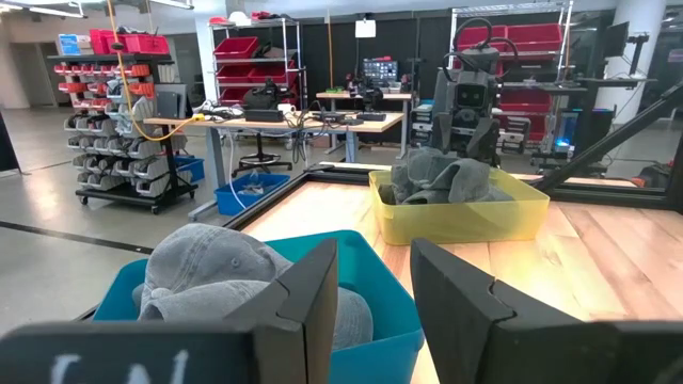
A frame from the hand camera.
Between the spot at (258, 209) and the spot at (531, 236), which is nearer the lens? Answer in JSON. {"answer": "spot at (531, 236)"}
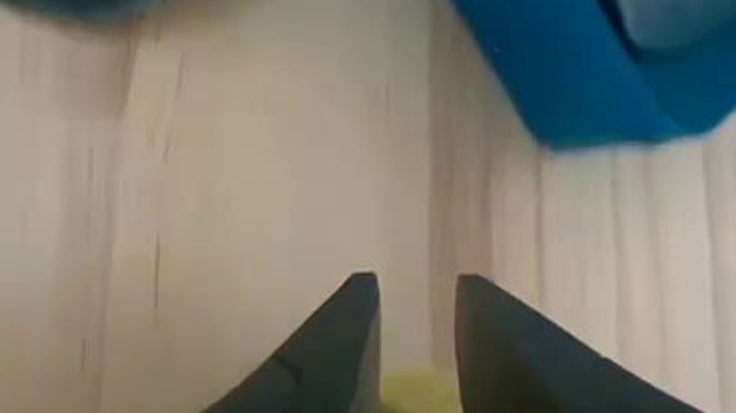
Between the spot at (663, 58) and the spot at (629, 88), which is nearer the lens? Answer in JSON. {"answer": "spot at (629, 88)"}
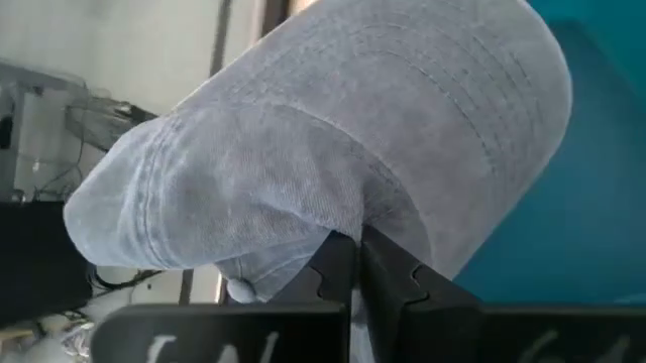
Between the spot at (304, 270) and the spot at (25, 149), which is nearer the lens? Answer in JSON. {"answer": "spot at (304, 270)"}
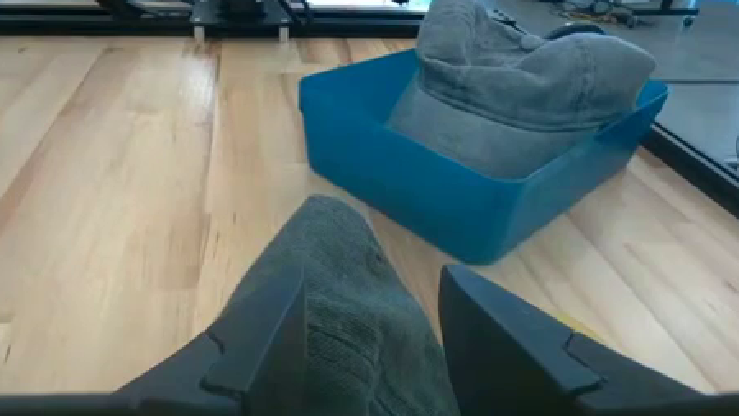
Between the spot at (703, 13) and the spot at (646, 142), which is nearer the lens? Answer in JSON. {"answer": "spot at (646, 142)"}
